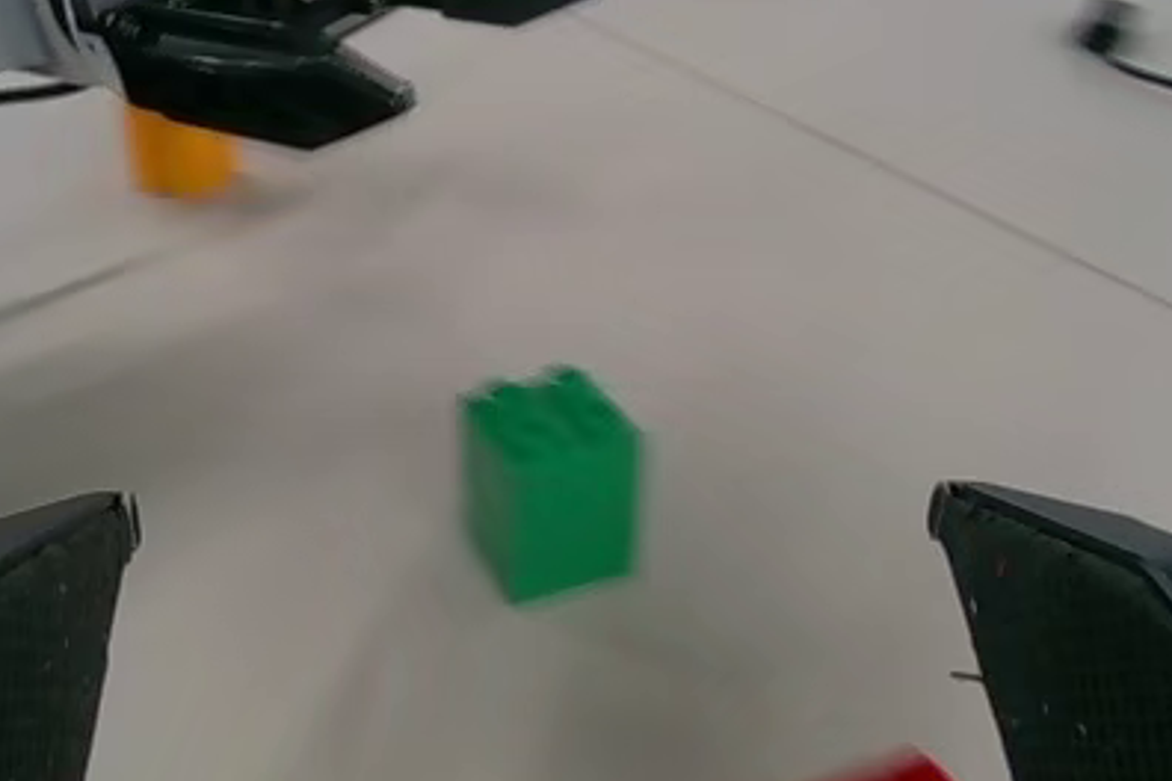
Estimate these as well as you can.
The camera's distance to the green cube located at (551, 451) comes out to 246 mm.
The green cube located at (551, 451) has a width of 39 mm.
